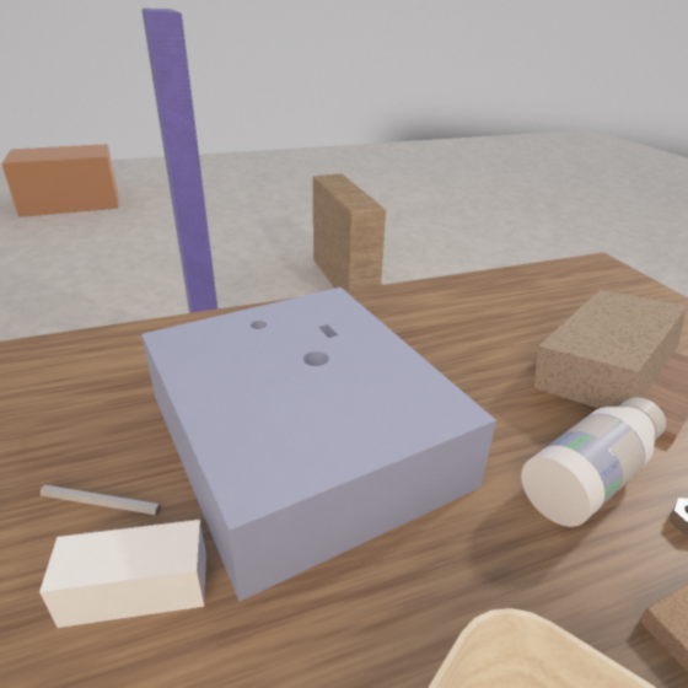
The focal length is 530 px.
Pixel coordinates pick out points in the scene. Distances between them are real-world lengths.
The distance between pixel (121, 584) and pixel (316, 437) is 4.5 inches.
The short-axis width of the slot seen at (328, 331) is 0.3 inches.
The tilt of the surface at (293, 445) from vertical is 90 degrees.
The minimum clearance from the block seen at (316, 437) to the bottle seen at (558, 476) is 0.8 inches.
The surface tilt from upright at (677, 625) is 90 degrees.
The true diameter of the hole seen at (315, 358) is 0.7 inches.
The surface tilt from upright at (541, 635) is 0 degrees.
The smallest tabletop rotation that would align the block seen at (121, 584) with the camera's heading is 79 degrees.
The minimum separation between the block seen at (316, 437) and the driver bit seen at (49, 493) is 0.8 inches.
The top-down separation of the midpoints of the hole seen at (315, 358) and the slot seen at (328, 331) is 1.4 inches.
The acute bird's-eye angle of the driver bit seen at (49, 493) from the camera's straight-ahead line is 81 degrees.
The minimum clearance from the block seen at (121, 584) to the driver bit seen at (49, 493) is 1.2 inches.
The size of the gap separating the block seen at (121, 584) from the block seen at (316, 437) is 0.3 inches.
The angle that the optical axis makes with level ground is 33 degrees.
